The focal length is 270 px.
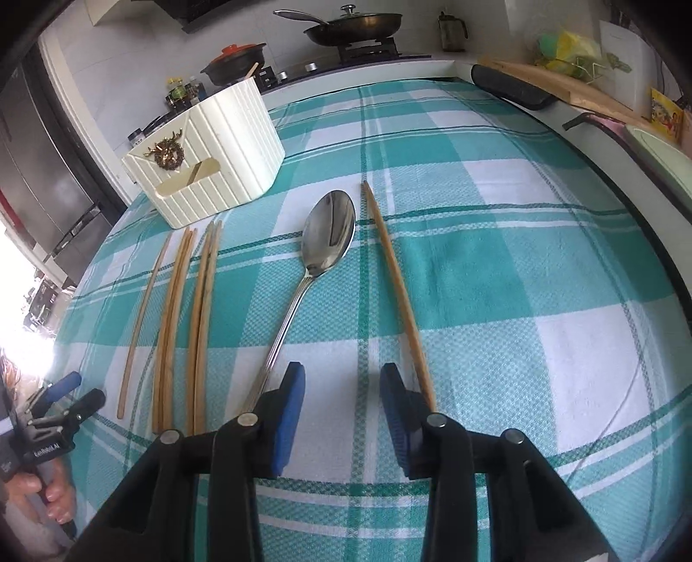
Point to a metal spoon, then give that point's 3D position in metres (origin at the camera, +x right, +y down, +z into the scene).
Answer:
(320, 246), at (-0.014, -0.035, 0.176)

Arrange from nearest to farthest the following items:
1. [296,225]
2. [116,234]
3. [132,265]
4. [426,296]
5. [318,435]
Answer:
[318,435], [426,296], [296,225], [132,265], [116,234]

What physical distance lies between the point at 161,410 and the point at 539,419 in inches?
8.86

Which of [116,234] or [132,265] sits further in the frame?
[116,234]

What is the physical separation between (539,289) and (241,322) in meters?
0.19

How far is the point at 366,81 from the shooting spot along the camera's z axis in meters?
0.47

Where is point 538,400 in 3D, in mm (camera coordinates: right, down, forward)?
(95, 49, 95)

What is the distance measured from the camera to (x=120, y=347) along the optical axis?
0.20 meters

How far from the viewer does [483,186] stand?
18.7 centimetres

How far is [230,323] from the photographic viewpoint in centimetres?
17.3

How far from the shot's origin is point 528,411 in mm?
94

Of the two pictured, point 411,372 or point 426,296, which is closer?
point 411,372

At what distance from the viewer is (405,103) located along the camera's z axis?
0.36 metres

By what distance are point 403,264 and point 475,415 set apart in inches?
3.87

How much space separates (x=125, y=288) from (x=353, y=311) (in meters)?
0.30

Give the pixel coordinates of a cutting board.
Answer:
(558,86)

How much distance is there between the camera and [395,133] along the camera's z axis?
0.919 ft

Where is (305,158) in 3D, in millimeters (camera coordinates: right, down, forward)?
(-44, -173, 295)

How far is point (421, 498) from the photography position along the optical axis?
88 millimetres

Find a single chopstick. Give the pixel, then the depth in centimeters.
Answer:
(398, 294), 15.0 centimeters
